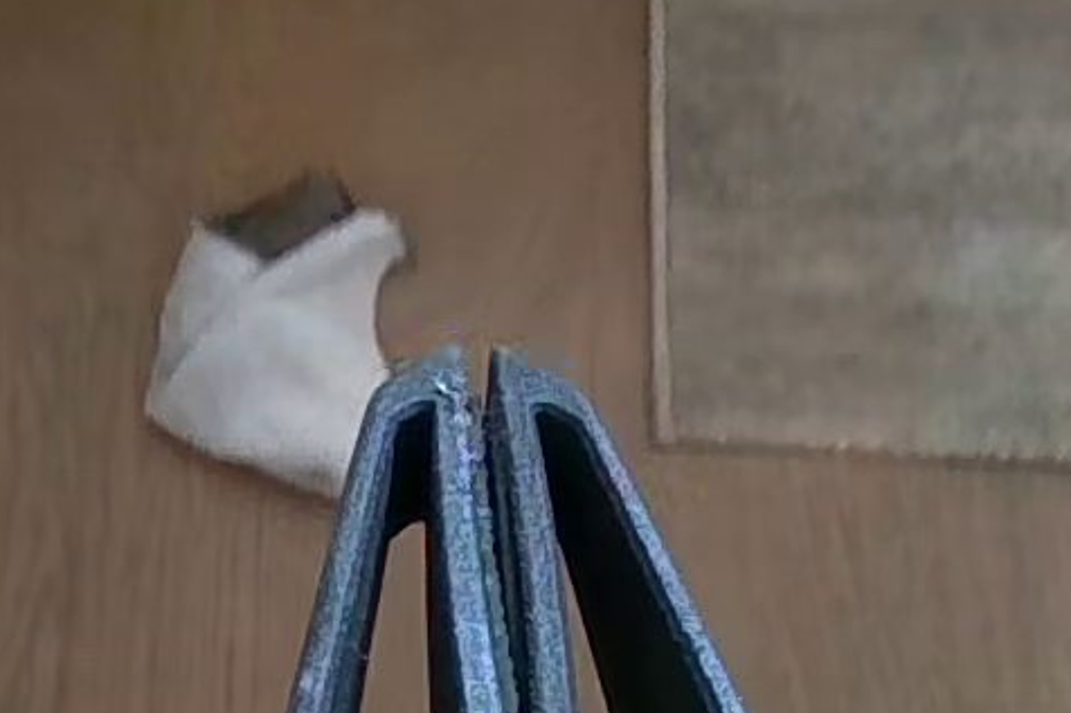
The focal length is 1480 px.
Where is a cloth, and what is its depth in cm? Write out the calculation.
Pixel: (271, 347)
Endpoints: (231, 464), (330, 174)
Apparent size = sqrt((330 - 231)^2 + (464 - 174)^2) = 306 px
True size: about 14.7 cm
Distance = focal length * true size / apparent size = 1480 * 14.7 / 306 = 71.1 cm
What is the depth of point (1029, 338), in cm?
73.8
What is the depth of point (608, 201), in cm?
76.1
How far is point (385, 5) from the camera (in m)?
0.788
